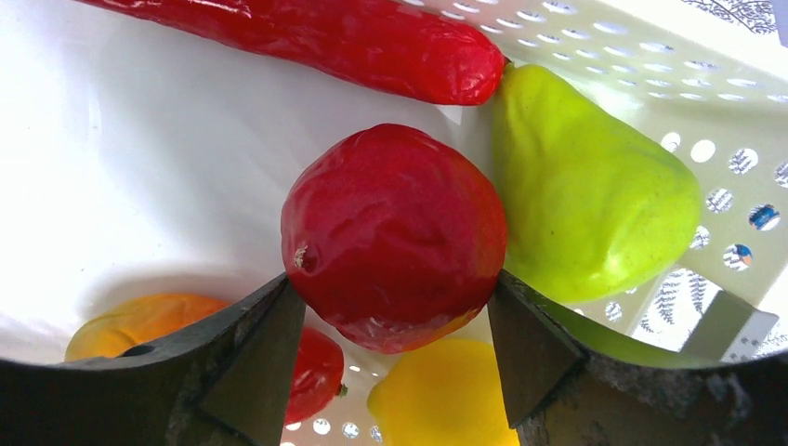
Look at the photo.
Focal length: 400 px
Q: The red-orange oblong fruit at (395, 218) width, in meters? Tell me briefly.
A: That'd be about 0.065m.
Q: If you measured from the camera, would the green fruit at (600, 192) or the yellow fruit at (146, 318) be closer? Tell me briefly.
A: The green fruit.
Q: How far are the white basket at (168, 127) and the red chili at (384, 45) from each other, in meters? Tell me briefly.
A: Just about 0.092m.
